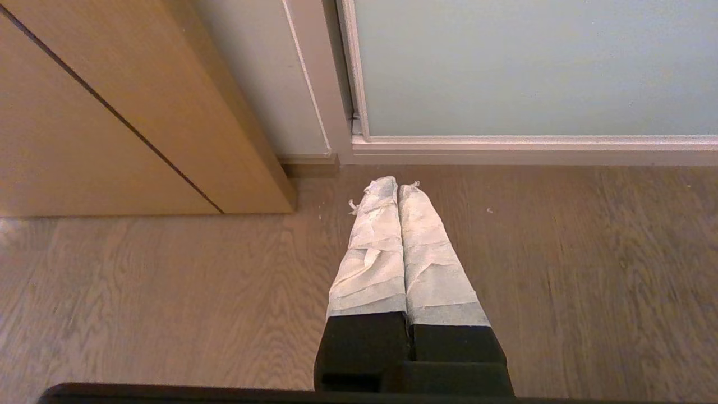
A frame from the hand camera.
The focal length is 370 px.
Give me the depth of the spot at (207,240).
82.2 centimetres.

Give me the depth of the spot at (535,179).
81.5 centimetres.

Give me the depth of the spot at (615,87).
63.1 centimetres.

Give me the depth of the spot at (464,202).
80.6 centimetres.

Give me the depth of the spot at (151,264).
81.2 centimetres.

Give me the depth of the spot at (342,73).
62.7 centimetres.

